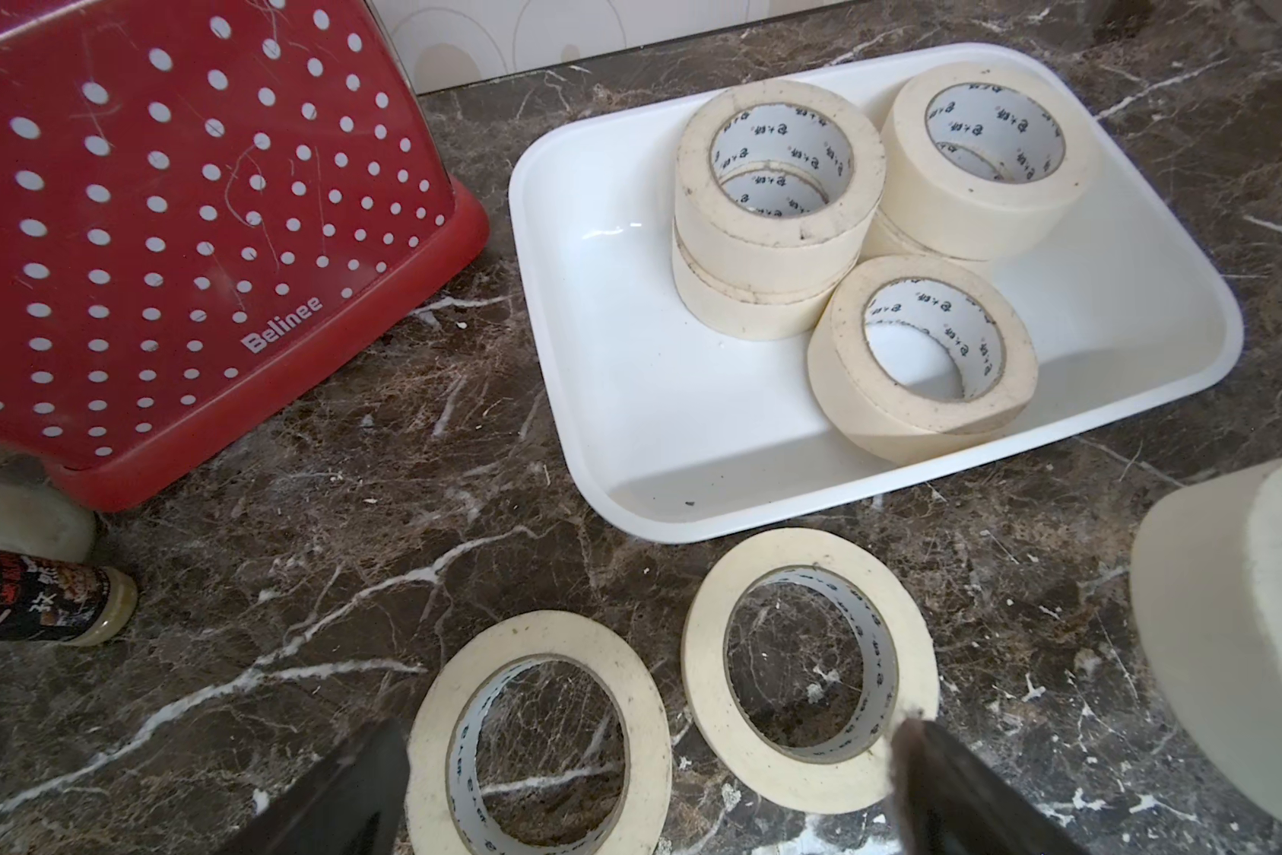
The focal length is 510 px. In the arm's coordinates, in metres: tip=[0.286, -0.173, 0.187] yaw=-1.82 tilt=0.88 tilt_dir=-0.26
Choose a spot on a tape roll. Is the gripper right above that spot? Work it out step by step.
Tape roll: at (828, 777)
Going straight down, the gripper lands at: (646, 714)
Offset right in the picture ≈ 0.077 m
Offset up in the picture ≈ -0.024 m
Picture right, in the arm's axes = (cos(yaw), sin(yaw)) = (cos(-1.82), sin(-1.82)) = (-0.247, -0.969)
Picture up, in the arm's axes = (-sin(yaw), cos(yaw)) = (0.969, -0.247)
Move = offset right * picture right + offset up * picture up = 0.077 * (-0.247, -0.969) + (-0.024) * (0.969, -0.247) = (-0.042, -0.069) m
New position = tip + move = (0.286, -0.173) + (-0.042, -0.069) = (0.244, -0.242) m
Length of the move = sqrt((-0.042)^2 + (-0.069)^2) = 0.081 m
Lined up (within 0.02 m)? 0.081 >= 0.02, so no
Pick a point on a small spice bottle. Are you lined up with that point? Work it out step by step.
Small spice bottle: at (68, 613)
Going straight down, the gripper lands at: (646, 714)
Offset right in the picture ≈ -0.281 m
Offset up in the picture ≈ 0.044 m
Picture right, in the arm's axes = (cos(yaw), sin(yaw)) = (cos(-1.82), sin(-1.82)) = (-0.247, -0.969)
Picture up, in the arm's axes = (-sin(yaw), cos(yaw)) = (0.969, -0.247)
Move = offset right * picture right + offset up * picture up = -0.281 * (-0.247, -0.969) + 0.044 * (0.969, -0.247) = (0.112, 0.261) m
New position = tip + move = (0.286, -0.173) + (0.112, 0.261) = (0.398, 0.088) m
Length of the move = sqrt(0.112^2 + 0.261^2) = 0.284 m
Lined up (within 0.02 m)? 0.284 >= 0.02, so no
